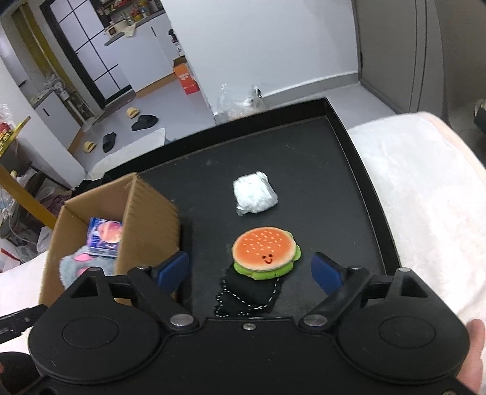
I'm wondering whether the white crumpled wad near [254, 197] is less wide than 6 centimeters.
Yes
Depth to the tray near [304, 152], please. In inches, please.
That's 11.3 inches.
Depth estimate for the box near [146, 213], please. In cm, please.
About 20.7 centimeters from the camera.
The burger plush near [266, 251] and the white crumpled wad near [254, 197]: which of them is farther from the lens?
the white crumpled wad
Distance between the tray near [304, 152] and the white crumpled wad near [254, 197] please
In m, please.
approx 0.099 meters
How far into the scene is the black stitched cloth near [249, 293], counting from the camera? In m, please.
Close to 0.200 meters.
